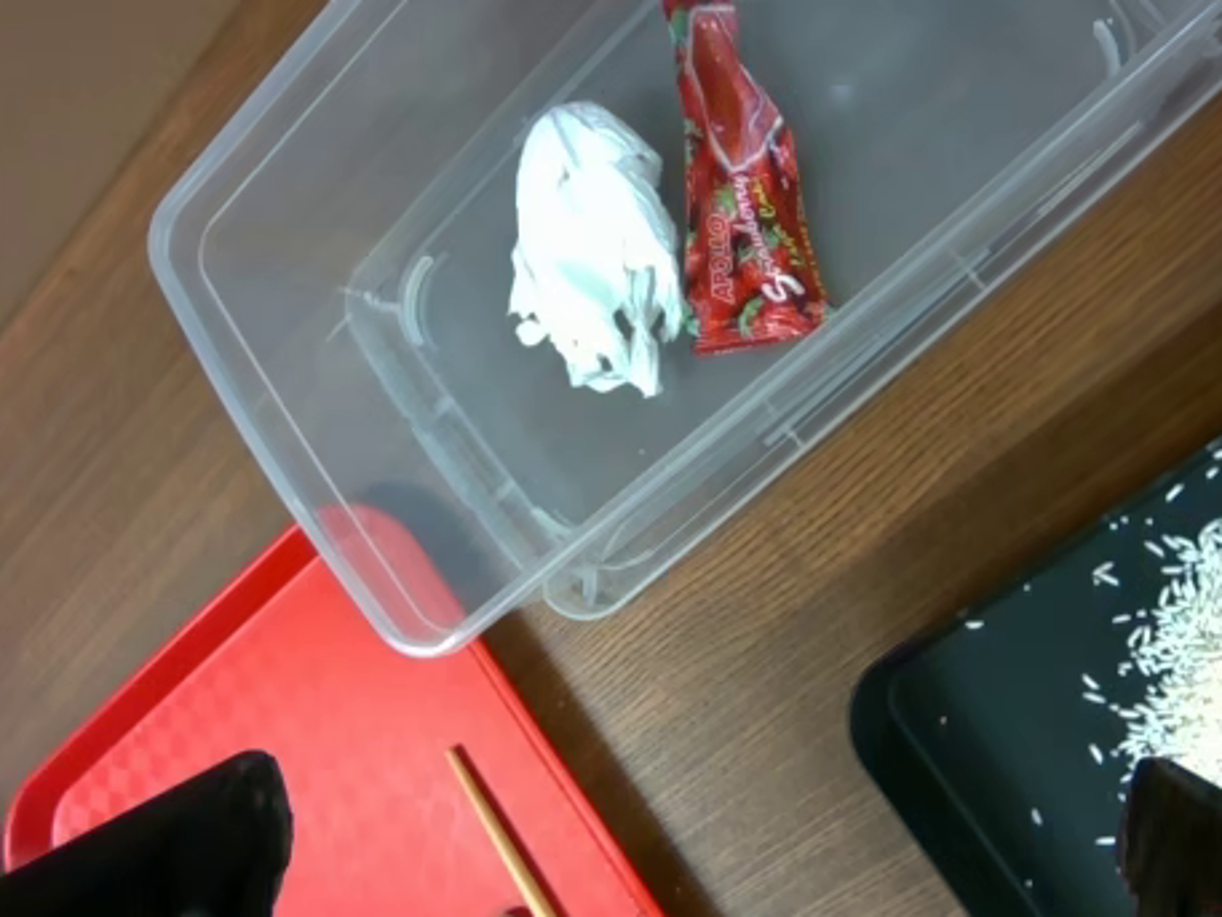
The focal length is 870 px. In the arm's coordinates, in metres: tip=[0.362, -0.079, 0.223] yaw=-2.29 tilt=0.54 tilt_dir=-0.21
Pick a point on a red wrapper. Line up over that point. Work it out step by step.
Red wrapper: pixel (755, 284)
Spot straight below the gripper: (884, 594)
Offset right in the image ≈ -0.043 m
Offset up in the image ≈ 0.111 m
Image right, in the arm's axes = (cos(yaw), sin(yaw)) = (cos(-2.29), sin(-2.29)) = (-0.659, -0.752)
Image up, in the arm's axes = (-sin(yaw), cos(yaw)) = (0.752, -0.659)
Move = offset right × image right + offset up × image up = -0.043 × (-0.659, -0.752) + 0.111 × (0.752, -0.659) = (0.112, -0.041) m
Target = tip + move = (0.362, -0.079) + (0.112, -0.041) = (0.474, -0.120) m
Length of the move = √(0.112² + (-0.041)²) = 0.119 m
Already lined up (within 0.02 m)? 0.119 ≥ 0.02, so no
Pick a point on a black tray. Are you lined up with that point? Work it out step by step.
Black tray: pixel (974, 720)
Spot straight below the gripper: (884, 594)
Offset right in the image ≈ 0.031 m
Offset up in the image ≈ -0.043 m
Image right, in the arm's axes = (cos(yaw), sin(yaw)) = (cos(-2.29), sin(-2.29)) = (-0.659, -0.752)
Image up, in the arm's axes = (-sin(yaw), cos(yaw)) = (0.752, -0.659)
Move = offset right × image right + offset up × image up = 0.031 × (-0.659, -0.752) + (-0.043) × (0.752, -0.659) = (-0.053, 0.005) m
Target = tip + move = (0.362, -0.079) + (-0.053, 0.005) = (0.309, -0.074) m
Length of the move = √((-0.053)² + 0.005²) = 0.053 m
Lined up (within 0.02 m)? 0.053 ≥ 0.02, so no
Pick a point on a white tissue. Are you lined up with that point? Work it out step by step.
White tissue: pixel (594, 244)
Spot straight below the gripper: (884, 594)
Offset right in the image ≈ -0.101 m
Offset up in the image ≈ 0.128 m
Image right, in the arm's axes = (cos(yaw), sin(yaw)) = (cos(-2.29), sin(-2.29)) = (-0.659, -0.752)
Image up, in the arm's axes = (-sin(yaw), cos(yaw)) = (0.752, -0.659)
Move = offset right × image right + offset up × image up = -0.101 × (-0.659, -0.752) + 0.128 × (0.752, -0.659) = (0.163, -0.008) m
Target = tip + move = (0.362, -0.079) + (0.163, -0.008) = (0.525, -0.087) m
Length of the move = √(0.163² + (-0.008)²) = 0.163 m
Lined up (within 0.02 m)? 0.163 ≥ 0.02, so no
